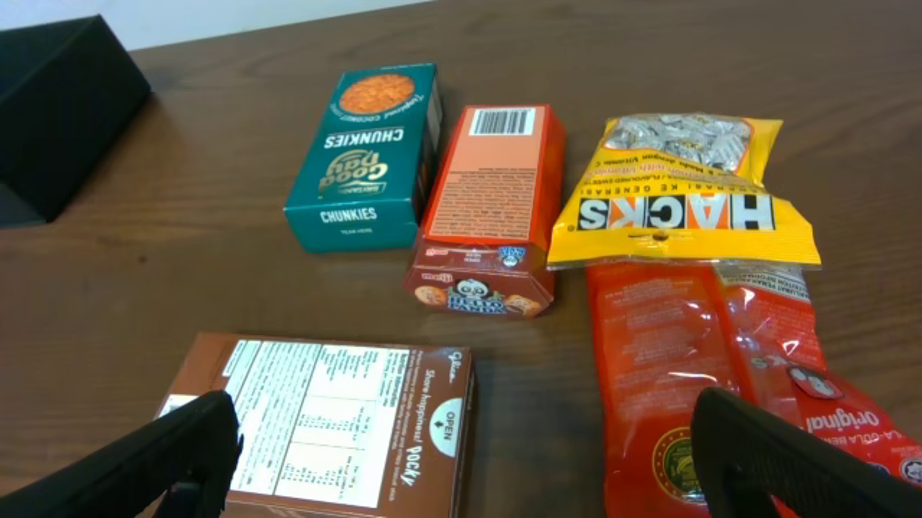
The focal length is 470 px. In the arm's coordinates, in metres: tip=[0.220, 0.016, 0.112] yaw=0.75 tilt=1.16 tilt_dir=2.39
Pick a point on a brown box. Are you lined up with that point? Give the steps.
Brown box: at (479, 272)
Going straight down, the gripper lands: below the image
Offset right in the image ~ -0.003 m
Offset up in the image ~ 0.112 m
Image right, in the arm's axes = (cos(yaw), sin(yaw)) = (cos(0.75), sin(0.75)) = (0.732, 0.682)
Image up, in the arm's axes = (-sin(yaw), cos(yaw)) = (-0.682, 0.732)
Move = offset right * image right + offset up * image up = -0.003 * (0.732, 0.682) + 0.112 * (-0.682, 0.732) = (-0.079, 0.080) m
Target = tip + move = (0.220, 0.016) + (-0.079, 0.080) = (0.141, 0.096) m
Distance to move = sqrt((-0.079)**2 + 0.080**2) = 0.112 m
Lined up (within 0.02 m)? 0.112 >= 0.02, so no
